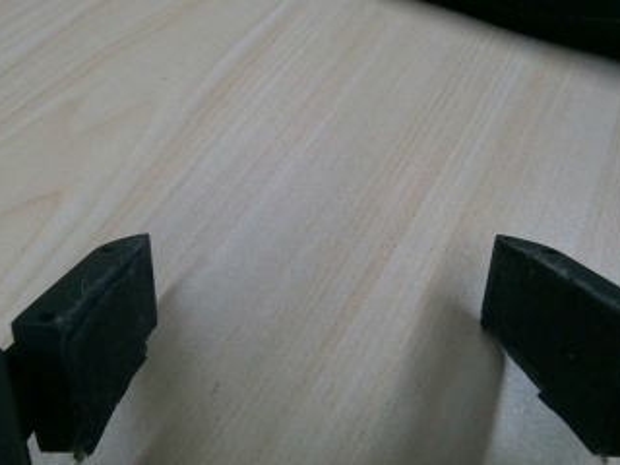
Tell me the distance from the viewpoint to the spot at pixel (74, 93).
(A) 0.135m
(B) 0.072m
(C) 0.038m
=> A
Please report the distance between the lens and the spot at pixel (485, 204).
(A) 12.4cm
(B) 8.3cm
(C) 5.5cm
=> A
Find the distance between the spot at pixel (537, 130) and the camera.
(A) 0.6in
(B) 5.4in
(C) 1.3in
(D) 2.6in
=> B
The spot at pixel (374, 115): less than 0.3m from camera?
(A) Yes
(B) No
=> A
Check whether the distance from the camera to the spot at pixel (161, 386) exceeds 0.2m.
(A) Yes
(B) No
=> B
